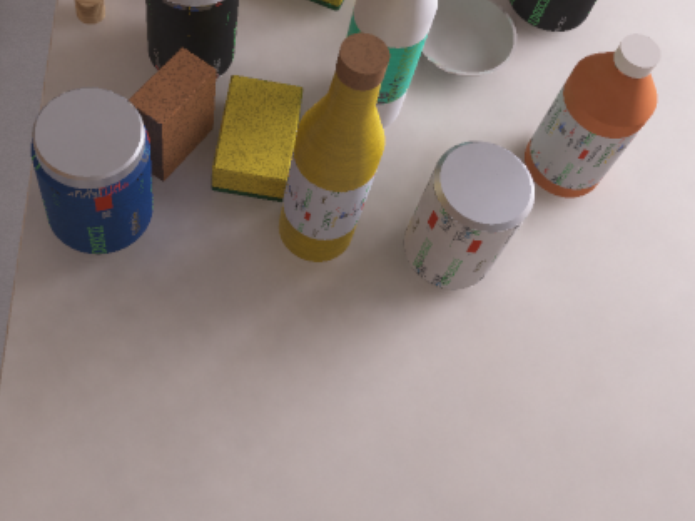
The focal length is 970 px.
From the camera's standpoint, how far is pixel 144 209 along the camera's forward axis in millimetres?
712

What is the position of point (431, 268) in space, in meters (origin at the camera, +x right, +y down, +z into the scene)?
(0.064, 0.006, 0.743)

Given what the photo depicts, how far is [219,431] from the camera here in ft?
2.272

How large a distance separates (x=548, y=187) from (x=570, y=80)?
0.112m

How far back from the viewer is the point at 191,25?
736 millimetres

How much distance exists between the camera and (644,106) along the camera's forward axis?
2.359 feet

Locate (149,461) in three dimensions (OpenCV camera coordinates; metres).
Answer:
(-0.138, 0.140, 0.676)

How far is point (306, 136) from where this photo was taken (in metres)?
0.632

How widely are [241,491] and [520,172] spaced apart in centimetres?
29.8

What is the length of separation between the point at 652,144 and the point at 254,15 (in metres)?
0.371

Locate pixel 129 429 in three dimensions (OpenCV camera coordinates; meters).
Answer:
(-0.154, 0.119, 0.683)

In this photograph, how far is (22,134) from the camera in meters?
1.817

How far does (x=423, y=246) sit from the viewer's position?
0.731m

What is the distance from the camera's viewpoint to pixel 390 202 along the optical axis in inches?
31.21

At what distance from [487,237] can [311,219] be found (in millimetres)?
126

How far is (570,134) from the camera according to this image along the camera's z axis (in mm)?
752
